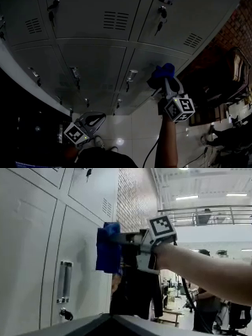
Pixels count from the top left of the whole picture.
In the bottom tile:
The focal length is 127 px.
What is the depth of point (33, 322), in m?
0.22
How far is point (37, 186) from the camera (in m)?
0.23
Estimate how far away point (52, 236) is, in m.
0.28
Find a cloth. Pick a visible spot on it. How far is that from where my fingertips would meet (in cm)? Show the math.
Where the fingertips would meet: pixel (119, 312), depth ≈ 11.0 cm
Cloth: pixel (109, 247), depth ≈ 38.3 cm
Ahead = object depth − fingertip depth = 38.3 − 11.0 = 27.3 cm
Right of the fingertips ≈ -1.1 cm
Down from the fingertips ≈ -7.3 cm
Total distance = √(ahead² + right² + down²) = √(27.3² + (-1.1)² + (-7.3)²) = 28.3 cm
